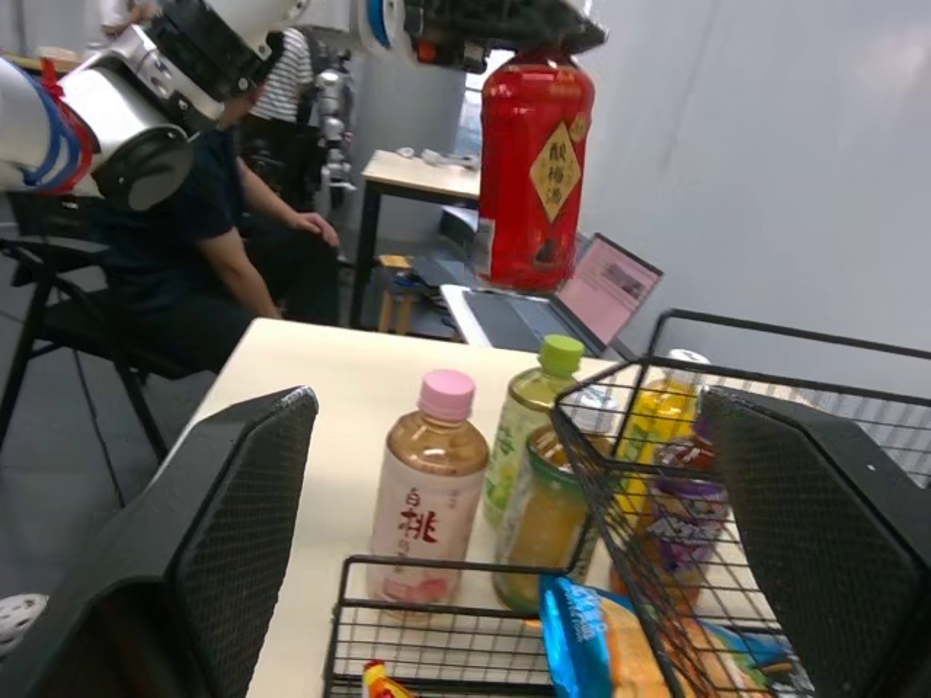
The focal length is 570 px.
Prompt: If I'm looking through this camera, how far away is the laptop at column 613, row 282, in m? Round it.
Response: About 1.19 m from the camera.

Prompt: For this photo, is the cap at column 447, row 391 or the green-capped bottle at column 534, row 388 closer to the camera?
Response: Pretty sure it's the cap.

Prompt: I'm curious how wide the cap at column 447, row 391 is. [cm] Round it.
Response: Roughly 3 cm.

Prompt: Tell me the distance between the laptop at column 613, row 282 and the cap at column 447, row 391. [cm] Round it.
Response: Somewhere around 95 cm.

